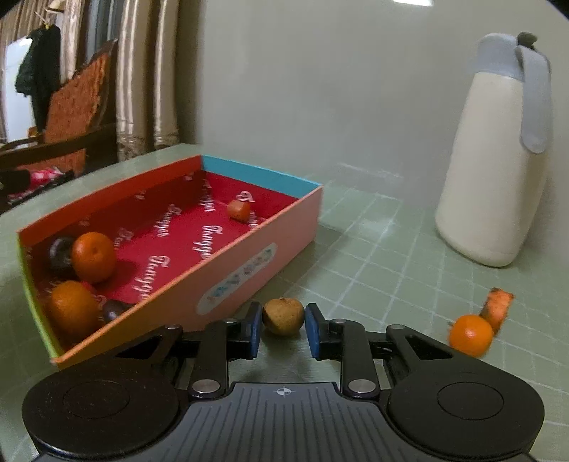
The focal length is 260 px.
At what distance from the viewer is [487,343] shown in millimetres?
127

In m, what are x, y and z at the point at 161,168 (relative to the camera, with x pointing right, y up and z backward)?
(-0.133, 0.085, -0.264)

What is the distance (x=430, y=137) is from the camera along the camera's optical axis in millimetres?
347

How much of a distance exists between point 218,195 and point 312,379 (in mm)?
244

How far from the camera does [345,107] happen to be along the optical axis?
0.409 metres

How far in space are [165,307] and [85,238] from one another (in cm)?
12.1

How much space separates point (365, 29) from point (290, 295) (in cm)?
43.6

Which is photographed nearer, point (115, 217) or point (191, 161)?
point (115, 217)

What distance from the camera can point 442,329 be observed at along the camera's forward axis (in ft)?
0.558

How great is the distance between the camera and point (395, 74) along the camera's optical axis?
0.332m

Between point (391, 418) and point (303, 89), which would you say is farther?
point (303, 89)

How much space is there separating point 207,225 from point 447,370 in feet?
0.839

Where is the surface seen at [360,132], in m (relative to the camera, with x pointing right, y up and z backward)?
(0.135, 0.195, -0.415)

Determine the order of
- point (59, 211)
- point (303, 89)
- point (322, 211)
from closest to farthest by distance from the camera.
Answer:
1. point (59, 211)
2. point (322, 211)
3. point (303, 89)

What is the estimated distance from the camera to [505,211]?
200 mm

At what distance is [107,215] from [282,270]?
0.601 feet

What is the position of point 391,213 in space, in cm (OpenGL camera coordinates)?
(14.7, 4.4, -33.7)

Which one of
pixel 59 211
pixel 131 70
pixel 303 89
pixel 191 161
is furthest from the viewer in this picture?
pixel 131 70

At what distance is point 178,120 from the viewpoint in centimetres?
64.2

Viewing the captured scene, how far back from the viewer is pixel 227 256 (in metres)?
0.148

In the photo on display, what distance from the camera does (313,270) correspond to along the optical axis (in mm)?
227

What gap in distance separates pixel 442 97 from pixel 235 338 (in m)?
0.428

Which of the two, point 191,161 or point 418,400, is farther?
point 191,161
